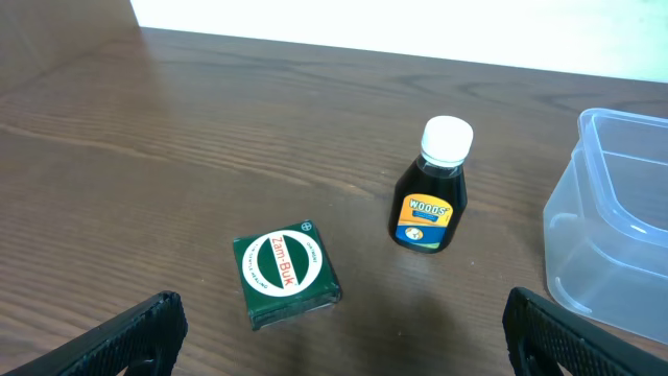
Suppose the wrist-camera picture is spun 180 degrees. Of the dark bottle at <430, 189> or the white cap at <449, 131>, which ends up closer to the image's top?
Answer:
The dark bottle
Seen from the wrist camera, if the gripper carried a box over to the white cap at <449, 131>, which way would the gripper move, right or left?
Answer:
Right
If an object sitting exactly at the photo's centre swapped places with the white cap at <449, 131>, which way would that object move, right or left?
Answer:
Right
